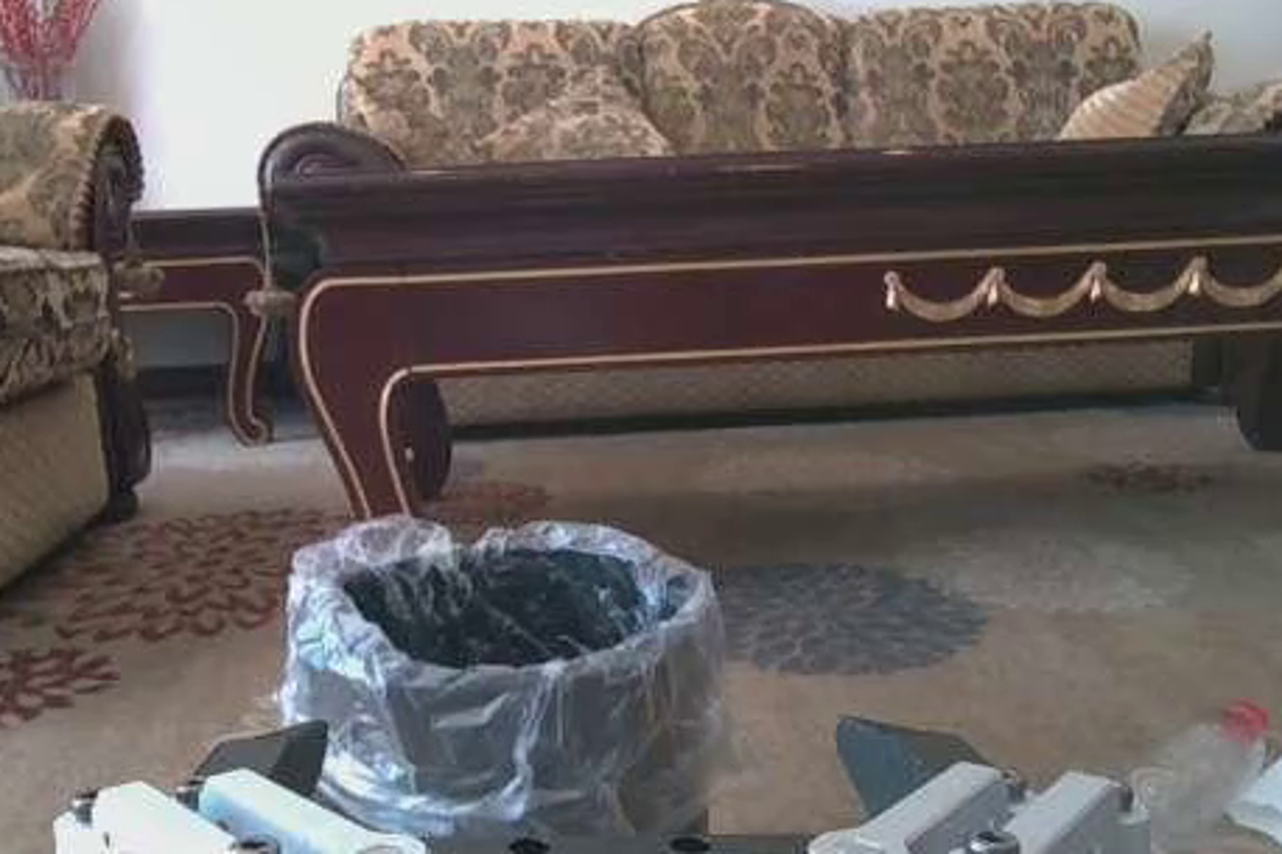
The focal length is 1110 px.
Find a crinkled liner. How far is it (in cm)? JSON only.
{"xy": [608, 740], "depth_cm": 49.6}
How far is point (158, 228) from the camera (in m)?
2.301
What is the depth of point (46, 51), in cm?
285.7
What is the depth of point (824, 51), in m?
2.833
